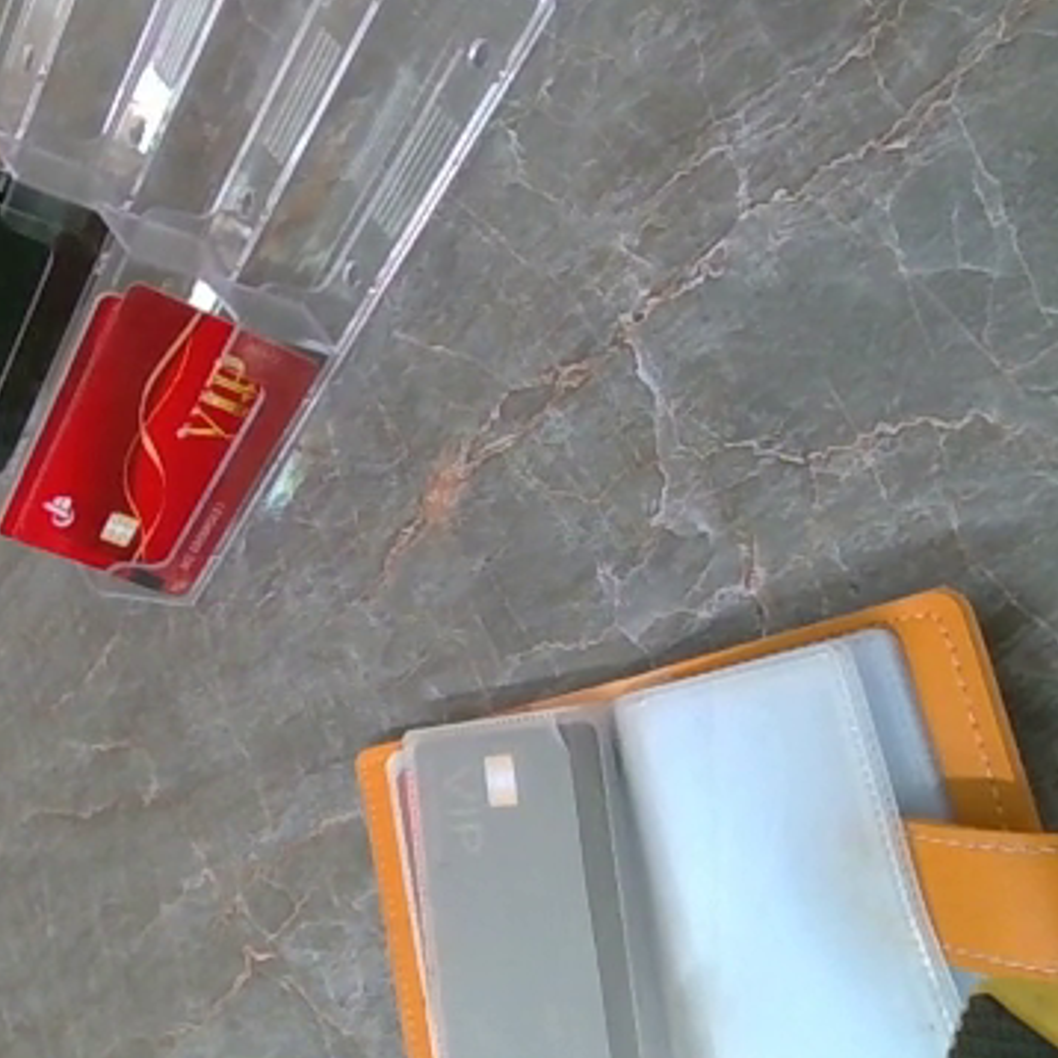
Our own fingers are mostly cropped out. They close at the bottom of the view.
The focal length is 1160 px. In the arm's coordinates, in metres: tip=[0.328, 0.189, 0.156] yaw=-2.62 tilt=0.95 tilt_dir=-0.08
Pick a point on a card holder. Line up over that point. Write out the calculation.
Card holder: pixel (710, 932)
Going straight down, the gripper lands at: (972, 847)
Offset right in the image ≈ -0.051 m
Offset up in the image ≈ -0.024 m
Image right, in the arm's axes = (cos(yaw), sin(yaw)) = (cos(-2.62), sin(-2.62)) = (-0.867, -0.498)
Image up, in the arm's axes = (-sin(yaw), cos(yaw)) = (0.498, -0.867)
Move = offset right * image right + offset up * image up = -0.051 * (-0.867, -0.498) + (-0.024) * (0.498, -0.867) = (0.032, 0.046) m
New position = tip + move = (0.328, 0.189) + (0.032, 0.046) = (0.360, 0.235) m
Length of the move = sqrt(0.032^2 + 0.046^2) = 0.056 m
Lined up to begin with (within 0.02 m)? 0.056 >= 0.02, so no
